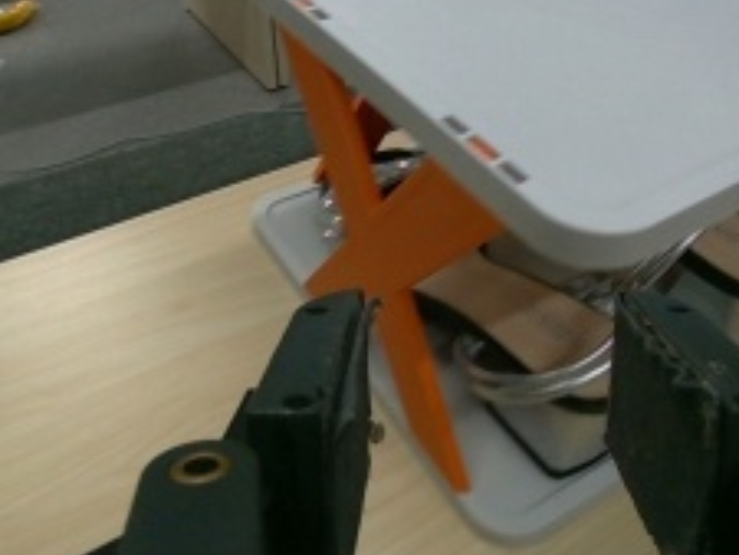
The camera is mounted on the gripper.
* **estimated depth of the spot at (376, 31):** 25.3 cm.
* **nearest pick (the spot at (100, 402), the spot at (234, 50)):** The spot at (100, 402).
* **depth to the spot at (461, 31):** 25.4 cm.
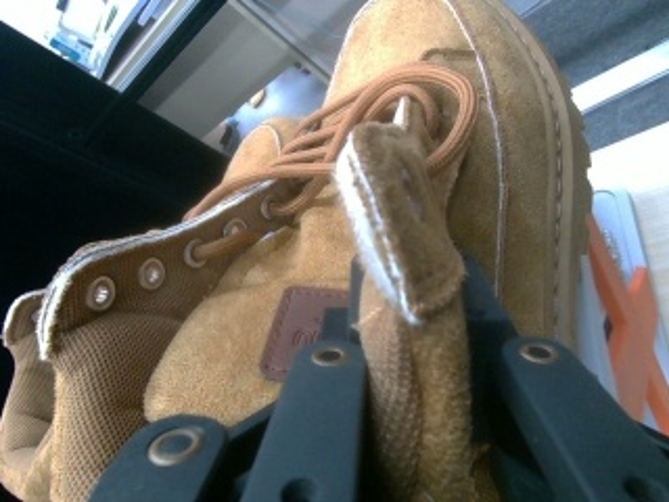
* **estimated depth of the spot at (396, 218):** 7.7 cm.
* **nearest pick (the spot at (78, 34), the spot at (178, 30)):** The spot at (178, 30).
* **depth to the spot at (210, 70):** 147.8 cm.
